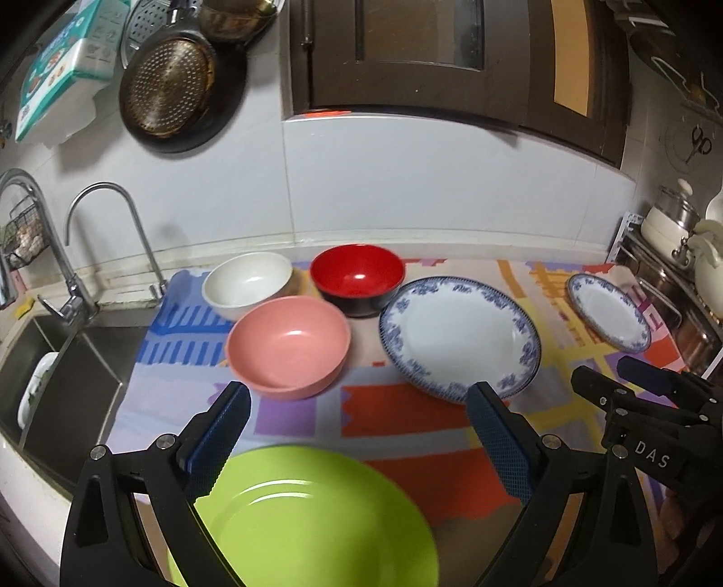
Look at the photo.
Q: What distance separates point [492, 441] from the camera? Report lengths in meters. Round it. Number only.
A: 0.08
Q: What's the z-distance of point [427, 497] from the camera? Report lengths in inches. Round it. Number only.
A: 7
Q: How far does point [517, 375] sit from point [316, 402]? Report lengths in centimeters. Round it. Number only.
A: 22
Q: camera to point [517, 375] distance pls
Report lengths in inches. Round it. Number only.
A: 11
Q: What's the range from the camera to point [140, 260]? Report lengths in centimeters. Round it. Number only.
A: 42
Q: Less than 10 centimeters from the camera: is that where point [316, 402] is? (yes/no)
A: No.
